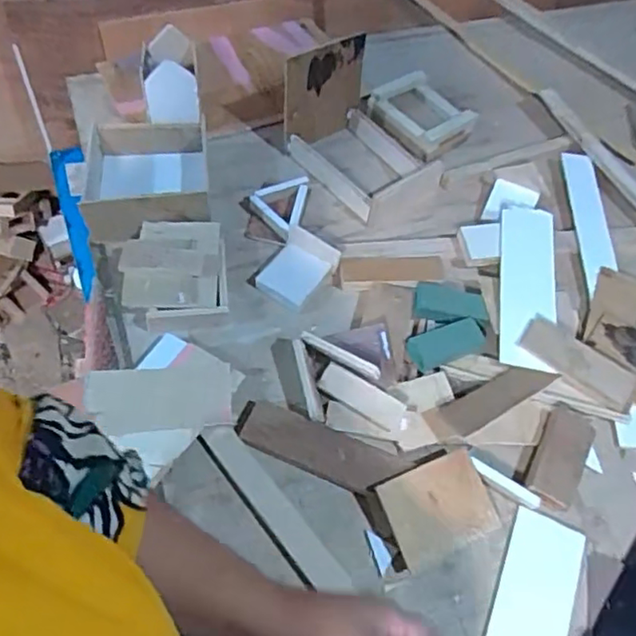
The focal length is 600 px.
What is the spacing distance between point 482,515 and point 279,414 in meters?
0.213

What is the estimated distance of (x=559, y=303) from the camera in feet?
2.339

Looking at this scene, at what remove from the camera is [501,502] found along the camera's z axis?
0.579 metres

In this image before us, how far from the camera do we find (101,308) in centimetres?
73.8

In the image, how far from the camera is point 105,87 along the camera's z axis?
2.719 ft

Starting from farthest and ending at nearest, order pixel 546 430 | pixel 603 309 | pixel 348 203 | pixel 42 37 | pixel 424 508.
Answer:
pixel 42 37
pixel 348 203
pixel 603 309
pixel 546 430
pixel 424 508

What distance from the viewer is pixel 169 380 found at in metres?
0.598

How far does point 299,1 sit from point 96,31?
1.461ft

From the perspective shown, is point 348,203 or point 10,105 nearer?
point 348,203

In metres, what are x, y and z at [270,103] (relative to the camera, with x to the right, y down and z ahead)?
(-0.067, -0.304, 0.853)

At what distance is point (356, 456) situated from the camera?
574 mm

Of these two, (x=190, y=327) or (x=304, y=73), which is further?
(x=304, y=73)

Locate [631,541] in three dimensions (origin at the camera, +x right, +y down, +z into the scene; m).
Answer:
(0.295, 0.210, 0.566)

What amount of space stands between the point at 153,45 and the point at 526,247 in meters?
0.526

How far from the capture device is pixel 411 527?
0.545 meters

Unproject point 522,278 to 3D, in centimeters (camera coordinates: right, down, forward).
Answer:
(23.9, -4.6, 70.1)

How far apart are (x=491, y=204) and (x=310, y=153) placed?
0.815ft

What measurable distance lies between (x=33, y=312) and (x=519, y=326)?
118.8 centimetres

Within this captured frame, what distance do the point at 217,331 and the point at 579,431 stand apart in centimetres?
39.2

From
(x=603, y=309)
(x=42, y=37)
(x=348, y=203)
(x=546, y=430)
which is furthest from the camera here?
(x=42, y=37)

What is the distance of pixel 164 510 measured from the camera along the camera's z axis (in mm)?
392

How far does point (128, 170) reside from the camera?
0.792 metres

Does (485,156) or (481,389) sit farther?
(485,156)
